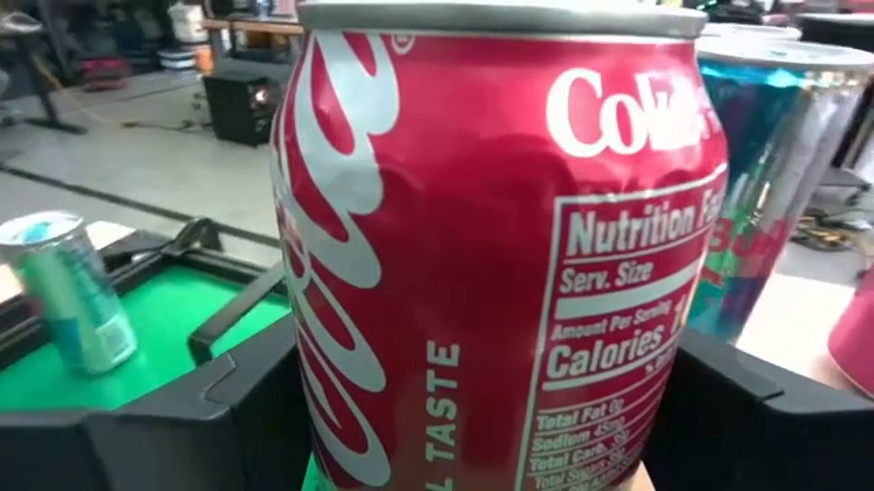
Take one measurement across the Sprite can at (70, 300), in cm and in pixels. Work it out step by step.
True span ≈ 13.9 cm
Opposite edges: (31, 215), (103, 371)
Apparent span = √((103 − 31)² + (371 − 215)²) = 172 px
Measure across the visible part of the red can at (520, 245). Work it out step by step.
True span ≈ 5.3 cm
Opposite edges: (286, 245), (703, 245)
Apparent span = 703 − 286 = 417 px
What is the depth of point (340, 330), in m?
0.055
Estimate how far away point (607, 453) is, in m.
0.063
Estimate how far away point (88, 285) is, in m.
0.347
